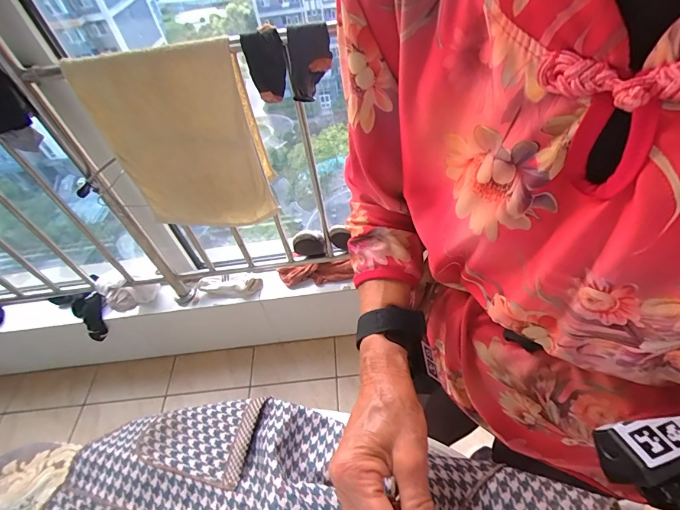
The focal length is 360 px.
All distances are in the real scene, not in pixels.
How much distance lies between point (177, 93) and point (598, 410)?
786 mm

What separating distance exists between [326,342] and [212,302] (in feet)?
1.430

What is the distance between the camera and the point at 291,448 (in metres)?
0.389

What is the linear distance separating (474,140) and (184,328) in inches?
48.25

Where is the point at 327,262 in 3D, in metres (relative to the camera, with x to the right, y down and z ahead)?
(-0.040, 0.024, 1.152)

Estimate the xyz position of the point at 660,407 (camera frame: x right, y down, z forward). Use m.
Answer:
(0.240, 0.115, 0.271)

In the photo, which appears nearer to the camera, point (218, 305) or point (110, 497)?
point (110, 497)

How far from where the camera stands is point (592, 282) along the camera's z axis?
19.6cm

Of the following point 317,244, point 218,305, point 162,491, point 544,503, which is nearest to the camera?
point 544,503

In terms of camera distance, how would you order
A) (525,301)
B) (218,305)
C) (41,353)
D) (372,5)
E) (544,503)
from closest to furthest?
1. (372,5)
2. (525,301)
3. (544,503)
4. (218,305)
5. (41,353)

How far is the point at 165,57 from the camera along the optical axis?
667 millimetres

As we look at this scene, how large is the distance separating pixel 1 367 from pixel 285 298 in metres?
1.113

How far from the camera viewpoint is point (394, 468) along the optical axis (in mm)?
244

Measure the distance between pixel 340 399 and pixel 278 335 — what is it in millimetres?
311

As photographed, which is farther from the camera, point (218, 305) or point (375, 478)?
point (218, 305)

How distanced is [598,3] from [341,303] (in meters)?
1.084

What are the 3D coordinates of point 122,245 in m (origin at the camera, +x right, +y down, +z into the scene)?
(-0.732, -0.033, 1.220)

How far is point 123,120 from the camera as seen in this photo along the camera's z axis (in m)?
0.712

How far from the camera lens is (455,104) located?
21.2cm

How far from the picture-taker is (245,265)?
1156 mm

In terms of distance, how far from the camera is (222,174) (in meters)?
0.778

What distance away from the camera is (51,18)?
2.674 feet

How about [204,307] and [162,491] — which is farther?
[204,307]
